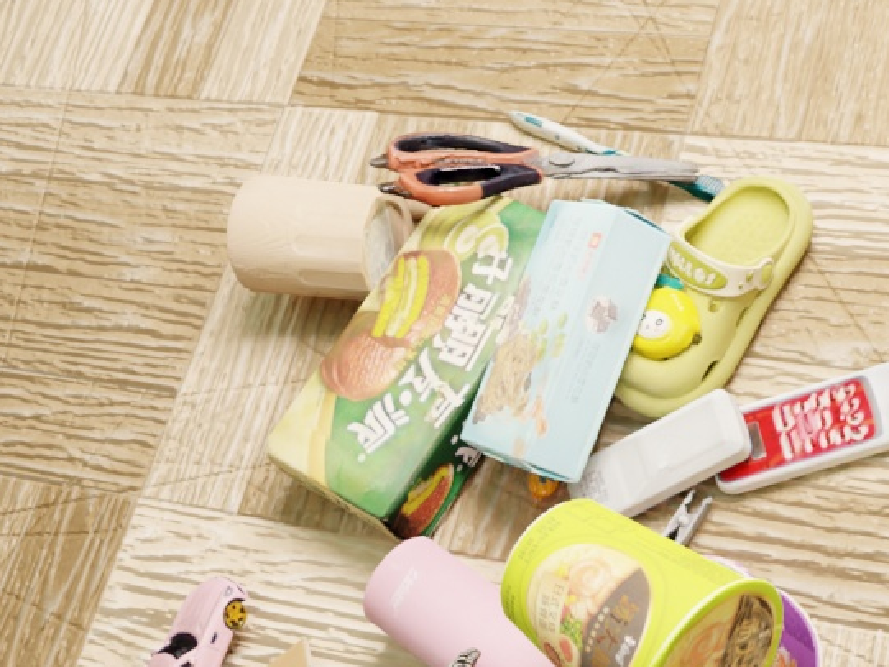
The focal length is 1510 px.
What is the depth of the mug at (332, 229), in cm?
107.5
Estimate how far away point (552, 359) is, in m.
0.934
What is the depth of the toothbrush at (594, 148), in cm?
107.9
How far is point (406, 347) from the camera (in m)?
0.991
